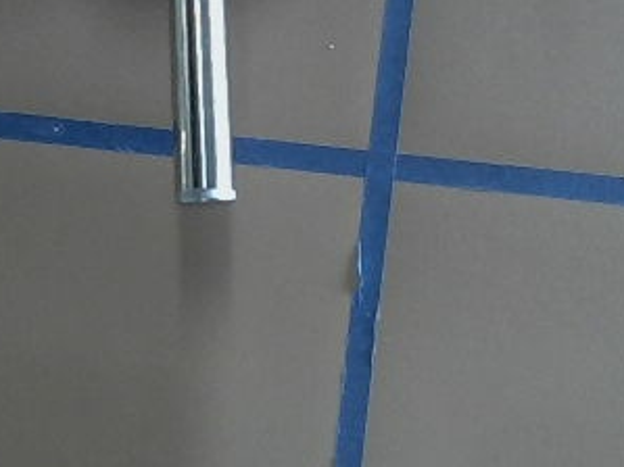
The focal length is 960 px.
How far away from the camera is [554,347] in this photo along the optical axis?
0.36m

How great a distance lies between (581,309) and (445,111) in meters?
0.09

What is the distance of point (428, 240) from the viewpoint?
352mm

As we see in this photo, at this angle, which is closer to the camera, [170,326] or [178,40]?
[178,40]

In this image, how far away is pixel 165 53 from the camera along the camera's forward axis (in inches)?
13.54

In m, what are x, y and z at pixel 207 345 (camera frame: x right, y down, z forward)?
(-0.038, 0.040, 0.352)

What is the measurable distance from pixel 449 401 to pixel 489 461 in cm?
2.5

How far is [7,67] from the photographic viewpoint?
1.123 ft

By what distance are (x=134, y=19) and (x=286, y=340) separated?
0.423 ft

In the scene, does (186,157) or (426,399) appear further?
(426,399)

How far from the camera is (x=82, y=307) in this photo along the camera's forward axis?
0.35 m

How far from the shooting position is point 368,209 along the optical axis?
350 mm

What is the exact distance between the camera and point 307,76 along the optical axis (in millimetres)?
346

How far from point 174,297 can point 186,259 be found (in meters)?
0.01

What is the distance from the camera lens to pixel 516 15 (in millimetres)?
348

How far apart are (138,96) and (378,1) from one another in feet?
0.31

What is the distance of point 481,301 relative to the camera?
35.4 centimetres

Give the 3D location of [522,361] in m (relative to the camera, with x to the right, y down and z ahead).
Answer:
(0.075, 0.045, 0.356)

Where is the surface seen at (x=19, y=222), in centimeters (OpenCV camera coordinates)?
(-10.6, -0.4, 34.6)
